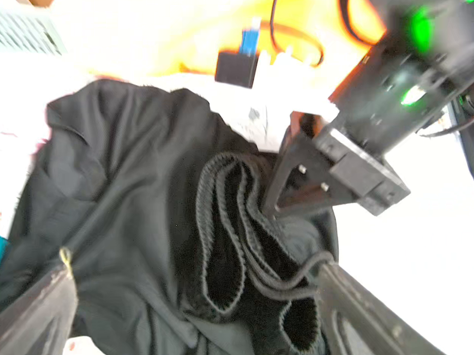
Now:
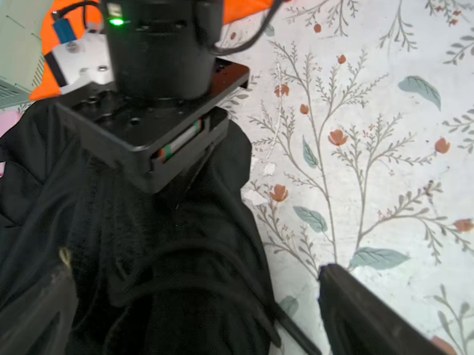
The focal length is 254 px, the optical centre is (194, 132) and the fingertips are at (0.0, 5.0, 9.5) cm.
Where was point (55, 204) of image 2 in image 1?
[129, 189]
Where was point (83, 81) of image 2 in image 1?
[261, 90]
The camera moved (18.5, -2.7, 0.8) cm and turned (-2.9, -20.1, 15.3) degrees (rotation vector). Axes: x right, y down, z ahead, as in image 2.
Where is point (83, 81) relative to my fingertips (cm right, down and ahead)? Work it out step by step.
Match in image 1: (261, 90)
Lens distortion: small
Without the rotation = (261, 90) rotated by (2.9, 20.1, -15.3) degrees = (352, 36)
Parallax in x = 352 - 83 = 269 px
Pixels from centre = 352 - 194 = 158 px
Depth = (focal length * move right - pixels from centre * move ahead) / parallax = (254 * 18.5 - 158 * 0.8) / 269 = (4699 - 126.4) / 269 = 4572.6 / 269 = 17.0 cm
Right of the camera ≈ -7.4 cm
Down from the camera ≈ -3.2 cm
From the fingertips = (right, down, depth) - fingertips = (-7.4, -3.2, 17.0) - (0.0, 5.0, 9.5) = (-7.4, -8.2, 7.5) cm
Would the fingertips close on that exact spot? no
